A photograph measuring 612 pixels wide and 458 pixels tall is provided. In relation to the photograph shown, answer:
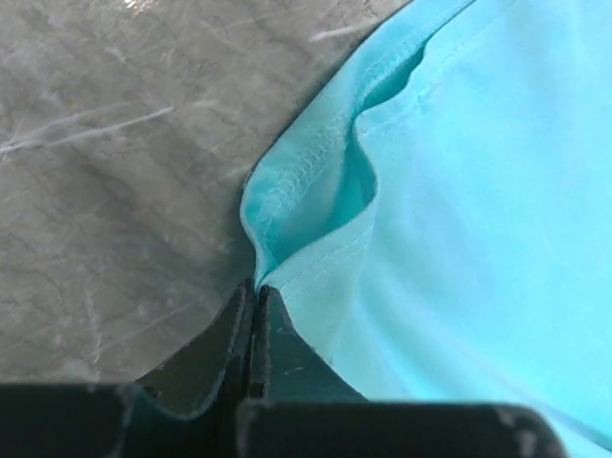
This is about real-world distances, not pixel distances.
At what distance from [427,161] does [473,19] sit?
51 mm

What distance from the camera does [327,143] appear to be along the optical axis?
0.176 m

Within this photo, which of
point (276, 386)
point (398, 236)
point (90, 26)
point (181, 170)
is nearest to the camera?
point (276, 386)

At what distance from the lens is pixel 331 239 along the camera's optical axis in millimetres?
183

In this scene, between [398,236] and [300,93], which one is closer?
[300,93]

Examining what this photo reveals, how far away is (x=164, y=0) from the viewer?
0.463ft

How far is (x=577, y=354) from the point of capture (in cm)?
28.3

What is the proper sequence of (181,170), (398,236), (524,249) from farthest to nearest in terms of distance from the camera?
(524,249) > (398,236) > (181,170)

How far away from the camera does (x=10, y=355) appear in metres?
0.155

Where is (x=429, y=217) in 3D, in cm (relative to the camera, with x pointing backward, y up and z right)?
(-20.5, 0.4, 4.7)

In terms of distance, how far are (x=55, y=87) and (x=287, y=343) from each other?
0.310ft

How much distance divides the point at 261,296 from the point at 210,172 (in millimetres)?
50

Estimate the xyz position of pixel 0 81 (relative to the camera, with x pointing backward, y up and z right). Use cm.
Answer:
(-13.1, 3.8, -7.9)

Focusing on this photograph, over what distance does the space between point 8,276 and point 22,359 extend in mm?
29

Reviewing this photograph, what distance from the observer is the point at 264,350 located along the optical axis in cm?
9.6

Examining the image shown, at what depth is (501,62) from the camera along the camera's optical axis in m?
0.196

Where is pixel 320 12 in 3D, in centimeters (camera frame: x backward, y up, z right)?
(-16.1, 6.6, 0.4)

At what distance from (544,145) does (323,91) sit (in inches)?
4.13

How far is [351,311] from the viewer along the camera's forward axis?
20.4cm

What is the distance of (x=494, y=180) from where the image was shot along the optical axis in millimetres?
214

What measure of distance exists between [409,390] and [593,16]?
16.9 centimetres

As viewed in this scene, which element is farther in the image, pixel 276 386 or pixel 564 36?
pixel 564 36

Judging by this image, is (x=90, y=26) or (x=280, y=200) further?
(x=280, y=200)
